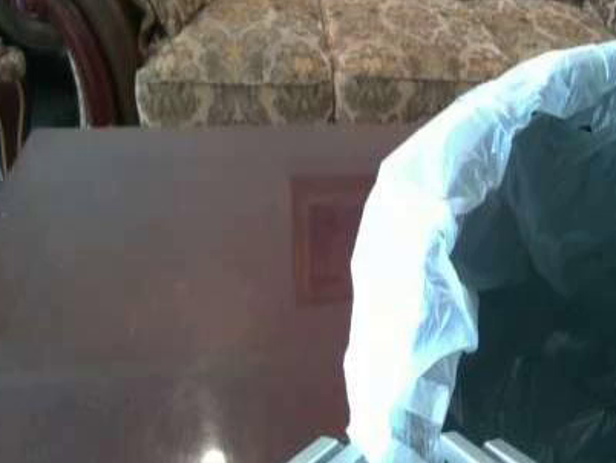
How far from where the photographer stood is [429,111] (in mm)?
1375

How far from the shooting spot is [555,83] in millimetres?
217

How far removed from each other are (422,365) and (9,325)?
2.138 feet

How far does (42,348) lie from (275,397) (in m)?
0.29

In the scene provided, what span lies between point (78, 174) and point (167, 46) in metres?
0.57

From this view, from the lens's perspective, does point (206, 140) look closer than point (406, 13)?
Yes

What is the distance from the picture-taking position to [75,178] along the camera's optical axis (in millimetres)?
911

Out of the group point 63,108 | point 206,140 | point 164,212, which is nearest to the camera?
point 164,212

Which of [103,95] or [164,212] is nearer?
[164,212]

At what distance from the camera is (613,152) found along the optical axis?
0.802 feet

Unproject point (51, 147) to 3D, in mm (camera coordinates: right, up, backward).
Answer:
(-461, 113, -983)

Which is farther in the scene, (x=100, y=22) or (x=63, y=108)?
(x=63, y=108)

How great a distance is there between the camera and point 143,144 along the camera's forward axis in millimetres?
1001

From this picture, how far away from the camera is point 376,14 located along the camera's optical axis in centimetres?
160.3

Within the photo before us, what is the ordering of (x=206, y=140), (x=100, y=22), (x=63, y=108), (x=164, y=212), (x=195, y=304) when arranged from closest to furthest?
(x=195, y=304) < (x=164, y=212) < (x=206, y=140) < (x=100, y=22) < (x=63, y=108)

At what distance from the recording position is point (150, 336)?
657mm

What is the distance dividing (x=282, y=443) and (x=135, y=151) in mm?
598

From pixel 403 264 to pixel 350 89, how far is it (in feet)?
4.05

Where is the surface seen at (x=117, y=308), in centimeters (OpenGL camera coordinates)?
(-24.7, -7.7, -69.3)

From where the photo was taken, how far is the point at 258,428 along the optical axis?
0.56 metres

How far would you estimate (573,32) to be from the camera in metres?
1.58

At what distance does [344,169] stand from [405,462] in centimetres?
77.4

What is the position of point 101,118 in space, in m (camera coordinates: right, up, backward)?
(-0.524, 0.217, -1.382)
